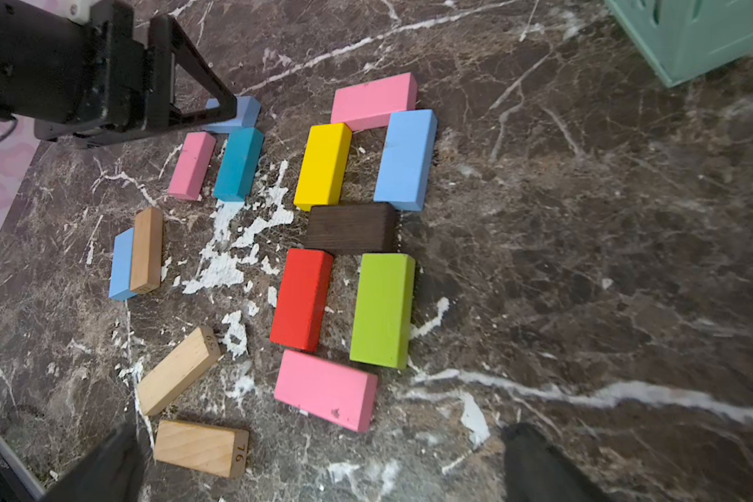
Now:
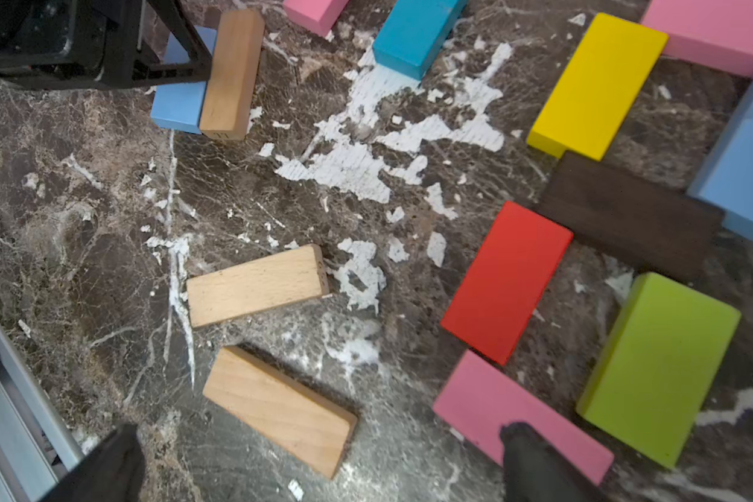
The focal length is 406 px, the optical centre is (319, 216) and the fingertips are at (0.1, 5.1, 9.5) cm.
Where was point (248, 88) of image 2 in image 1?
[156, 251]
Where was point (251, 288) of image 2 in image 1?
[172, 371]
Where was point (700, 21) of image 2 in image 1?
[355, 109]
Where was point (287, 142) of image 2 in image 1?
[186, 271]
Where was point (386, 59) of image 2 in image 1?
[222, 197]
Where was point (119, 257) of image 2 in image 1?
[104, 393]
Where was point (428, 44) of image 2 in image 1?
[238, 180]
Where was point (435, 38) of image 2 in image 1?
[243, 174]
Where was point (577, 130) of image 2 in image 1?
[314, 193]
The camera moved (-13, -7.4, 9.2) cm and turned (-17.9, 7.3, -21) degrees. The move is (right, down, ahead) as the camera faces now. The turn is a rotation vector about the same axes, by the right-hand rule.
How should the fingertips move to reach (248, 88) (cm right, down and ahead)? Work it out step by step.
Same point in image 1: (156, 251)
Lens distortion: small
With the camera's turn undone = (156, 251) rotated by (17.9, -7.3, 21) degrees = (106, 44)
Disparity in x = 106 − 248 = -142 px
Pixels from centre = 106 − 319 = -213 px
Depth = (focal length × move right − pixels from centre × move ahead) / disparity = (406 × (-13) − (-213) × 9.2) / (-142) = (-5278 − (-1959.6)) / (-142) = -3318.4 / (-142) = 23.4 cm
Right of the camera ≈ -4.1 cm
Down from the camera ≈ -6.9 cm
Offset = (right, down, depth) − fingertips = (-4.1, -6.9, 23.4) − (0.1, 5.1, 9.5) = (-4.2, -12.0, 13.9) cm
If I closed now, would that point be between the fingertips? no
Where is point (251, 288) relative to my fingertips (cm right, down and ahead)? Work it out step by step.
Same point in image 1: (172, 371)
Lens distortion: small
With the camera's turn undone = (172, 371) rotated by (17.9, -7.3, 21) degrees = (95, 173)
Disparity in x = 95 − 251 = -156 px
Pixels from centre = 95 − 319 = -224 px
Depth = (focal length × move right − pixels from centre × move ahead) / disparity = (406 × (-13) − (-224) × 9.2) / (-156) = (-5278 − (-2060.8)) / (-156) = -3217.2 / (-156) = 20.6 cm
Right of the camera ≈ -3.4 cm
Down from the camera ≈ 3.4 cm
Offset = (right, down, depth) − fingertips = (-3.4, 3.4, 20.6) − (0.1, 5.1, 9.5) = (-3.5, -1.7, 11.1) cm
If I closed now, would that point be between the fingertips? no
